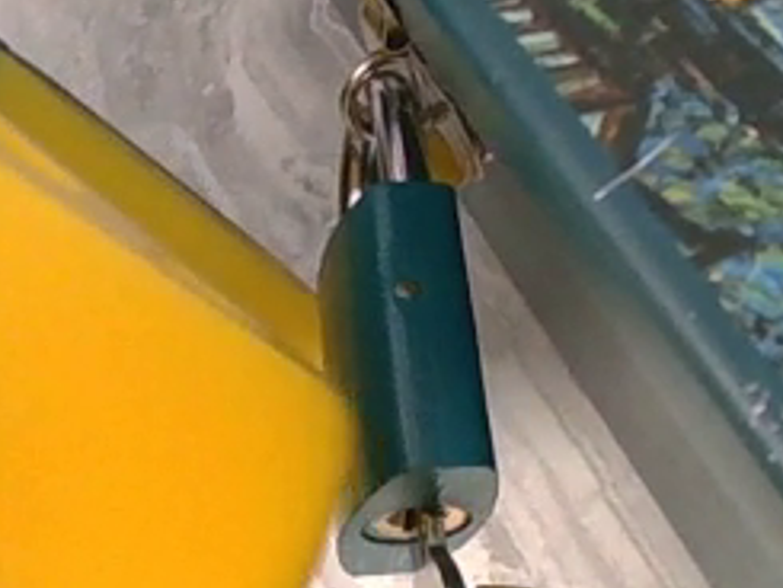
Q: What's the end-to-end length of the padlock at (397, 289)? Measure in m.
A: 0.043 m
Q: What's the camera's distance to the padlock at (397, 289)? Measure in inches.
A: 3.7 in
